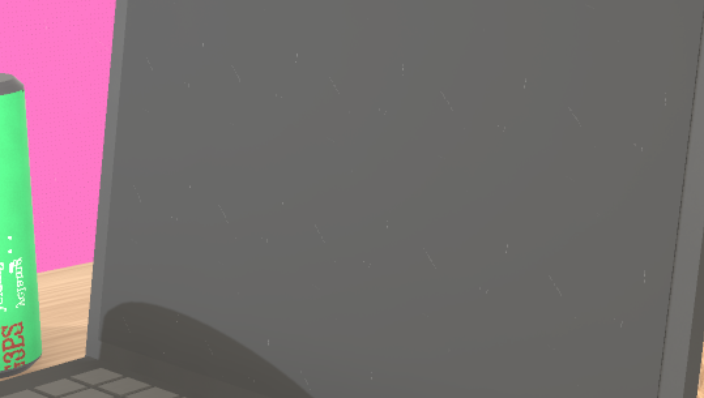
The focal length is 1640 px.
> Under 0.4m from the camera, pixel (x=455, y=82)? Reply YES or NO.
NO
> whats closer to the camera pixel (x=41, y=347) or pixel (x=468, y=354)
Pixel (x=468, y=354)
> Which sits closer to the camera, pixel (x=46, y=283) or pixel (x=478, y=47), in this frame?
Pixel (x=478, y=47)
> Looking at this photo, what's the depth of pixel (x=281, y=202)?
0.643m
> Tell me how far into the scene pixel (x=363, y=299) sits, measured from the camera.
0.612m
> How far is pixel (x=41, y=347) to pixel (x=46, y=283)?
0.143m
